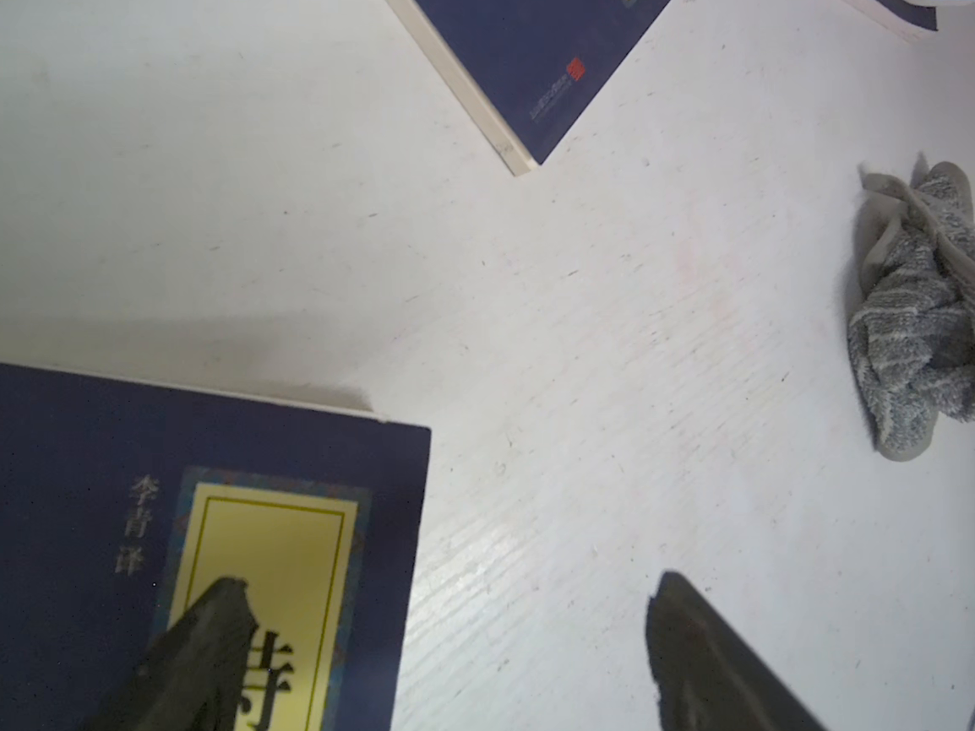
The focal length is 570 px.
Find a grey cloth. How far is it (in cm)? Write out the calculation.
Location: (945, 350)
Edges: (887, 175), (965, 420)
Size in pixels = √((965 − 887)² + (420 − 175)²) = 257 px
Real size ≈ 12.0 cm
Distance from the camera = focal length × real size ÷ size in pixels = 570 × 12.0 ÷ 257 = 26.6 cm
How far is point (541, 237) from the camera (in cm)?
18.9
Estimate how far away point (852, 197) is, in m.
0.31
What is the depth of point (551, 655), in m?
0.17
